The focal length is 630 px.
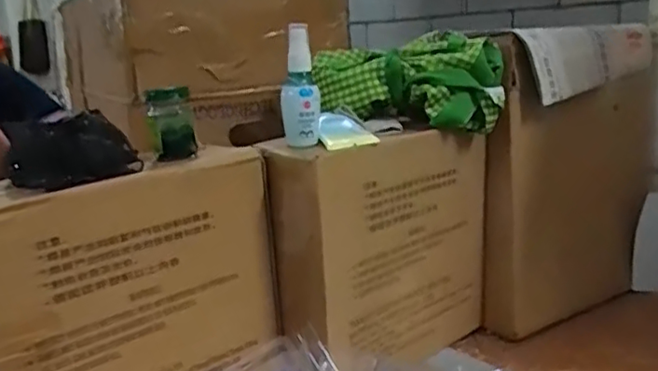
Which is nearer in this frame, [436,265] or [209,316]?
[209,316]

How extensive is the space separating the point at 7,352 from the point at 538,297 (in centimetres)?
62.1

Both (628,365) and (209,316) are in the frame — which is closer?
(209,316)

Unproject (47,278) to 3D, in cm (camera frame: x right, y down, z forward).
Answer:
(-22.2, 7.3, 49.3)

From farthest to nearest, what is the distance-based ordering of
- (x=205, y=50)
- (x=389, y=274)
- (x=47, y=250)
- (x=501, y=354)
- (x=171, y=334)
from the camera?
(x=205, y=50), (x=501, y=354), (x=389, y=274), (x=171, y=334), (x=47, y=250)

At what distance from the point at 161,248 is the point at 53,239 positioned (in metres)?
0.098

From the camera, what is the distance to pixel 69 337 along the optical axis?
1.677 feet

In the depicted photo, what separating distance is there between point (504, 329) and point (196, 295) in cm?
42.7

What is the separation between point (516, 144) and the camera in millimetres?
761

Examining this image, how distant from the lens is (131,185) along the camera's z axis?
0.536 metres

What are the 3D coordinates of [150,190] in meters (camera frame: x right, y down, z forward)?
(-0.155, 0.004, 0.545)

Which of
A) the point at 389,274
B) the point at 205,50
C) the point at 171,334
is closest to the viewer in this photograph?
the point at 171,334

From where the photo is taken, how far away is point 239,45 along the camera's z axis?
93.3 centimetres

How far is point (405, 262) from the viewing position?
69.7 centimetres

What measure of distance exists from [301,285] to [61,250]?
9.38 inches

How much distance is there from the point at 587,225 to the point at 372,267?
0.335 meters

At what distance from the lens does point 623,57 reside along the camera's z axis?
0.864 m

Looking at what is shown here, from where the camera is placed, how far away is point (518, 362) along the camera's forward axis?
74.9 centimetres

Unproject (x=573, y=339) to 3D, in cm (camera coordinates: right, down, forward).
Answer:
(31.4, 19.8, 80.3)

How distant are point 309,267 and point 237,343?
0.105 metres

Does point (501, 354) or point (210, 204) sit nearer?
point (210, 204)

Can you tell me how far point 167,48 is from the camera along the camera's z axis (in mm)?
806

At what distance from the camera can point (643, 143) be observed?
846 mm
